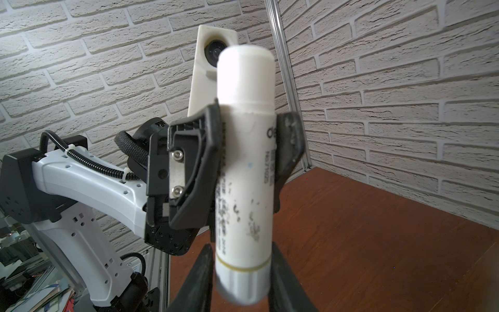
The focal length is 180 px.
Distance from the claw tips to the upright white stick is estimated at 5.8 centimeters.
